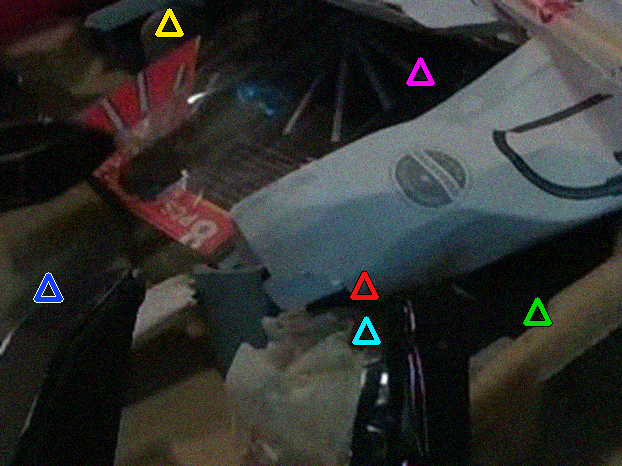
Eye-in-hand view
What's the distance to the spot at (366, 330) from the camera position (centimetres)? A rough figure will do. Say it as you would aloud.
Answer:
Nineteen centimetres.
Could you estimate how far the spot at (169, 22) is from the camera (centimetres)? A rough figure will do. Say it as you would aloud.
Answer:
Thirty-three centimetres.
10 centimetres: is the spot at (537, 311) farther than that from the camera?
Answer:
Yes.
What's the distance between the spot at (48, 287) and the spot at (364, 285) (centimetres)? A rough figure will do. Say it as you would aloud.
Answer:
Twelve centimetres.
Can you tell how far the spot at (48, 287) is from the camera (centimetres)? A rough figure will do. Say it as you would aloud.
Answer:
Twenty-seven centimetres.
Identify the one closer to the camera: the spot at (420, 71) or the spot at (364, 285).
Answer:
The spot at (364, 285).
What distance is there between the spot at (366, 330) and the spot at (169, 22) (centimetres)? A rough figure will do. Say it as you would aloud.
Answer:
Eighteen centimetres.
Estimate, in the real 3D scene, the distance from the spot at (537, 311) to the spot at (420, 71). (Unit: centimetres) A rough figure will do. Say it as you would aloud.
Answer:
Ten centimetres.
